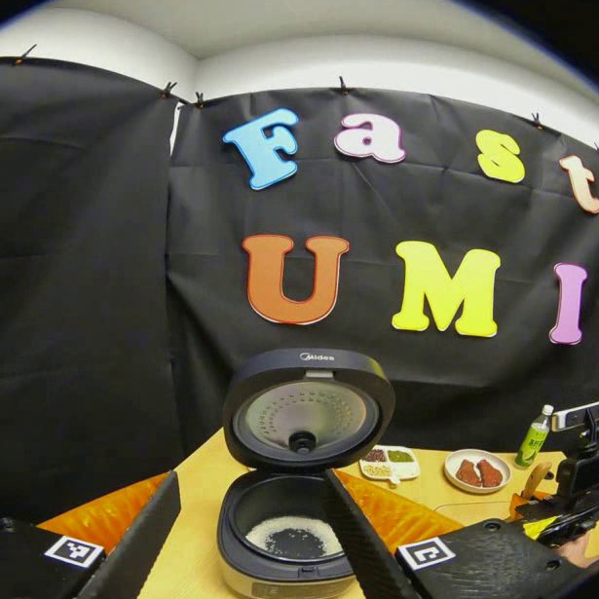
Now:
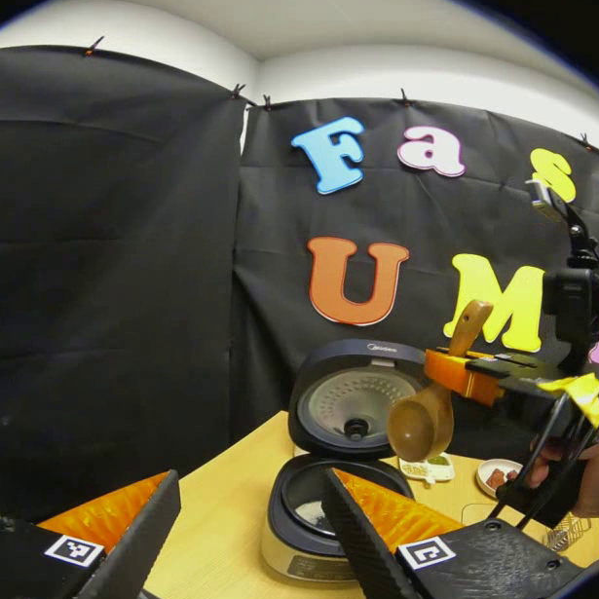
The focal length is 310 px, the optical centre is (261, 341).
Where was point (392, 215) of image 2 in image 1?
[329, 207]
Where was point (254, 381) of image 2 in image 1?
[200, 391]
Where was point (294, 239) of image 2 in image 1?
[229, 239]
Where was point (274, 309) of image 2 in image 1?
[212, 314]
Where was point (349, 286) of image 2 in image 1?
[288, 284]
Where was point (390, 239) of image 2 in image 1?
[328, 231]
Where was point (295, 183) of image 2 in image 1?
[228, 180]
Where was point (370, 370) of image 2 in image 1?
[306, 382]
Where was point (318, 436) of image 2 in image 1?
[262, 453]
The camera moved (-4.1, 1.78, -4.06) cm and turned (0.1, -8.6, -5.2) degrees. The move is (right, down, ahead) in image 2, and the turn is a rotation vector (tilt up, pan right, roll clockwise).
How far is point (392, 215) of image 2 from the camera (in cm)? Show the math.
In image 1: (329, 207)
Lens distortion: too large to triangulate
Depth by eye ≈ 82.4 cm
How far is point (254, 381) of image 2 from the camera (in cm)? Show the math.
In image 1: (200, 391)
Lens distortion: too large to triangulate
Depth by eye ≈ 109.2 cm
